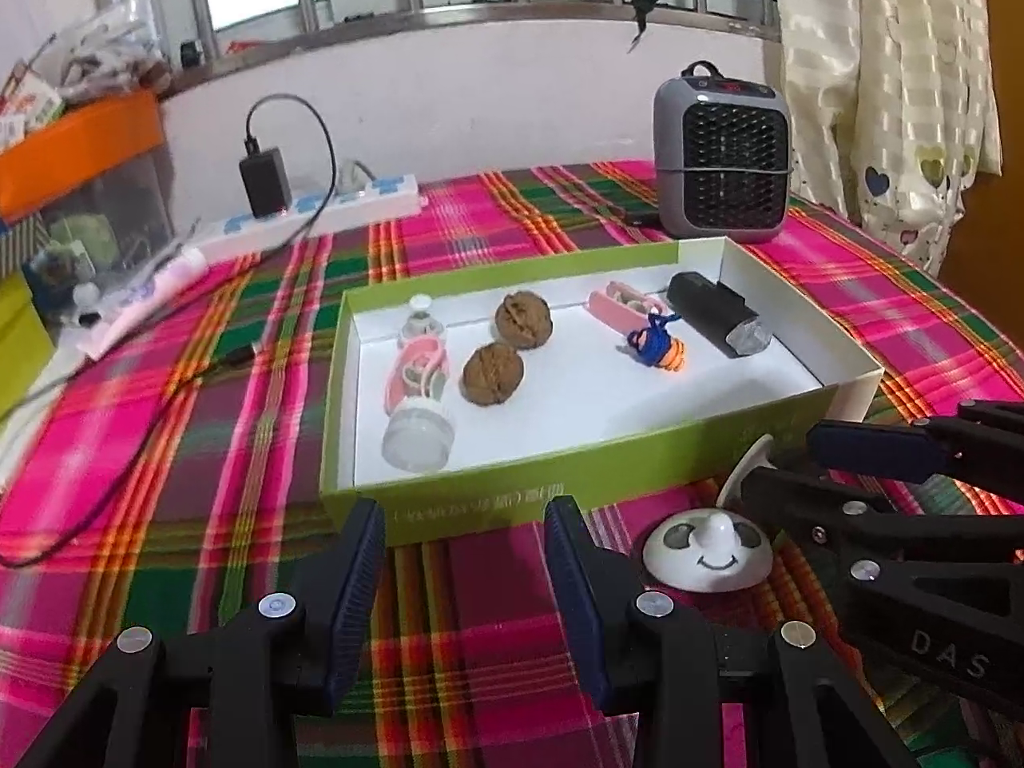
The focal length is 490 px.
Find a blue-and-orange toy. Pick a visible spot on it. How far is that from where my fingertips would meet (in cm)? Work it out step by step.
Where the fingertips would meet: at (462, 513), depth ≈ 13.1 cm
Blue-and-orange toy: at (656, 344), depth ≈ 22.7 cm
Ahead = object depth − fingertip depth = 22.7 − 13.1 = 9.6 cm
Right of the fingertips ≈ 9.4 cm
Down from the fingertips ≈ -5.5 cm
Straight-line distance = √(ahead² + right² + down²) = √(9.6² + 9.4² + (-5.5)²) = 14.5 cm
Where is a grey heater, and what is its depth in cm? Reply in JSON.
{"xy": [723, 135], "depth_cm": 28.9}
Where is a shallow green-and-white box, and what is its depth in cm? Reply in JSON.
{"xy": [585, 413], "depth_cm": 21.8}
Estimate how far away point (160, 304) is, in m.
0.368
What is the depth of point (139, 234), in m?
0.488
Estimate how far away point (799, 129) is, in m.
0.565
